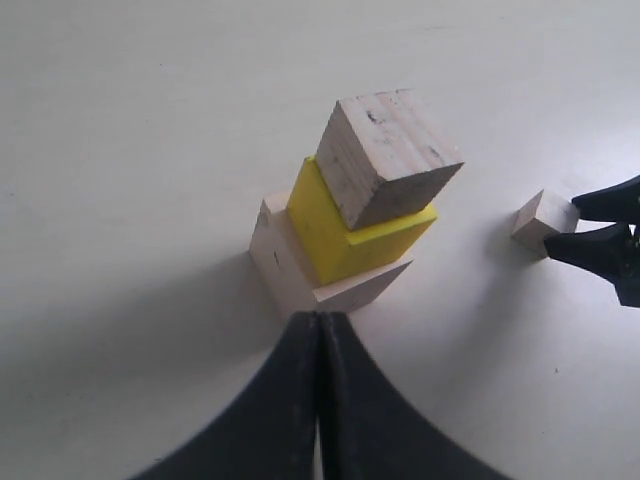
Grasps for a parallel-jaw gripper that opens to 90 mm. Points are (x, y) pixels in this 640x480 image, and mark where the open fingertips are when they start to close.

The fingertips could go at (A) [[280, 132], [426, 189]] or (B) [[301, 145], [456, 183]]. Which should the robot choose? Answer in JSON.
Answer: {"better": "B", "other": "finger_hits_object"}

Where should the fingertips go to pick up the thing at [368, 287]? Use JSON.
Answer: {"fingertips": [[309, 124], [458, 199]]}

